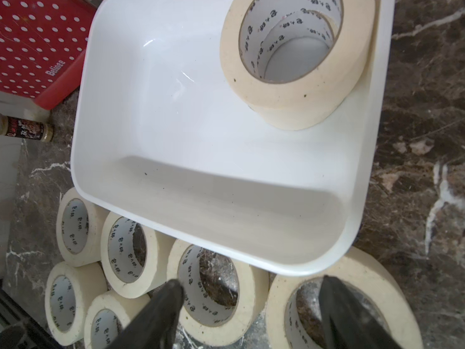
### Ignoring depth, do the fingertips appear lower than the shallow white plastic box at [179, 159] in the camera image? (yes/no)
Yes

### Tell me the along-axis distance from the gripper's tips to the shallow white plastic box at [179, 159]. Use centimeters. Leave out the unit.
20.3

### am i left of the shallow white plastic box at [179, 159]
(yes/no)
No

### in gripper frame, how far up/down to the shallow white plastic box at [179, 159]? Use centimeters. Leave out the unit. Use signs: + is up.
-3.3

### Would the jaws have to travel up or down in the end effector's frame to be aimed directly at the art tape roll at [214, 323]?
down

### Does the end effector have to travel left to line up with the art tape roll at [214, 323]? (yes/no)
Yes

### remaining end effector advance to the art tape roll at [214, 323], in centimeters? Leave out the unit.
6.6

